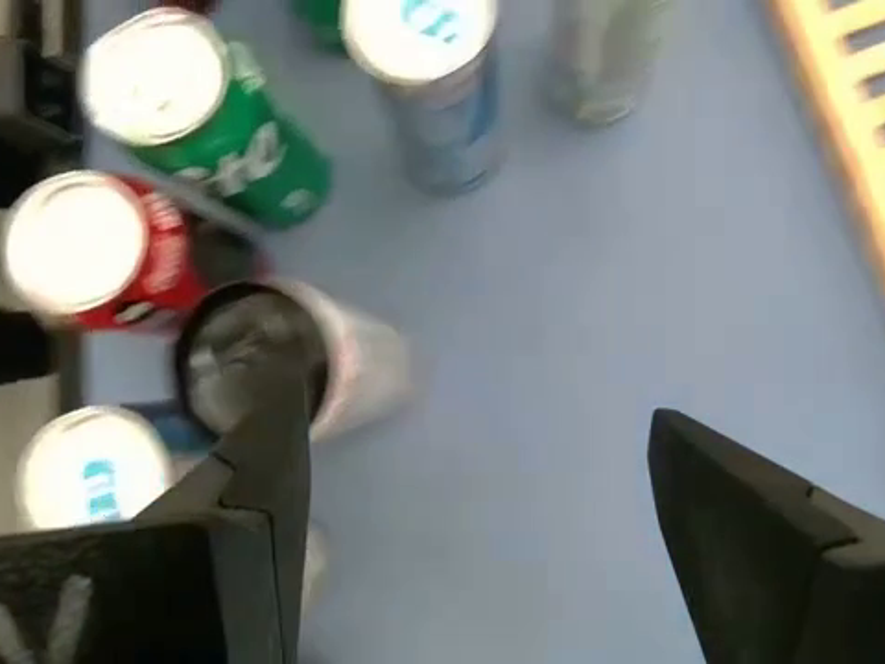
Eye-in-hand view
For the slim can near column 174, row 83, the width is 5.6 cm.
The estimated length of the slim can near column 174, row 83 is 12.5 cm.
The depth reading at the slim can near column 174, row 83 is 22.2 cm.
